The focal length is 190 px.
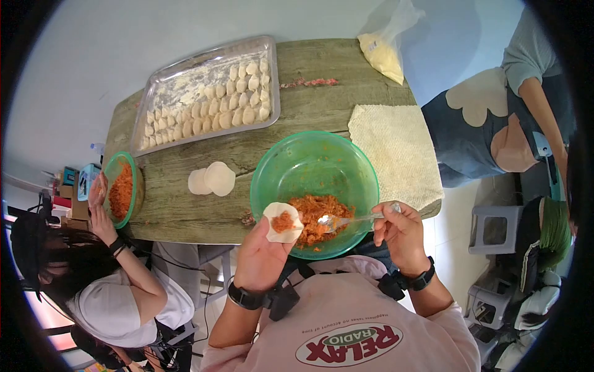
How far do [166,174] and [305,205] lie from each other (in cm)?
39.9

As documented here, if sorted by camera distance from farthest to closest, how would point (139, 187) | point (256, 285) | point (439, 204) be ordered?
point (139, 187)
point (439, 204)
point (256, 285)

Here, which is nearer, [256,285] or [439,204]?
[256,285]

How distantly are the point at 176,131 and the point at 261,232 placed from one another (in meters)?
0.391

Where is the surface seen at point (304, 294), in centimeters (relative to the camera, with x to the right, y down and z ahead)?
(2.0, 21.0, 30.0)

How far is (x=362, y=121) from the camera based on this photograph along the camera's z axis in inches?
16.71

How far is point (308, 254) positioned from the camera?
318mm

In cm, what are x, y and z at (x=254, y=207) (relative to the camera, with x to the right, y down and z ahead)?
(-7.3, 5.4, 35.1)

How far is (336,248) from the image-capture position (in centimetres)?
31.8

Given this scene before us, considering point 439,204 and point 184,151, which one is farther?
point 184,151

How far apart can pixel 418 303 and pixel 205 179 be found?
1.805ft

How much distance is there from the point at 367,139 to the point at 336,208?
17.8 centimetres

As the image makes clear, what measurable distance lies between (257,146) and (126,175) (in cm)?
45.4

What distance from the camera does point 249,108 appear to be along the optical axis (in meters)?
0.442

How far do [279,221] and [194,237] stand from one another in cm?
27.0

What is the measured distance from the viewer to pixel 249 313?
0.807ft

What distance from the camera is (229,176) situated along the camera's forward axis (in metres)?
0.424

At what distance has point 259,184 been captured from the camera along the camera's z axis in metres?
0.353

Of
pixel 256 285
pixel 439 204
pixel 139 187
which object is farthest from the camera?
pixel 139 187

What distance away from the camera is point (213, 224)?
0.419 meters

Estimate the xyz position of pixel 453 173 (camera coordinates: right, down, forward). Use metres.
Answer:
(0.733, -0.021, 0.640)

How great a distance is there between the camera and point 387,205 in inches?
10.84
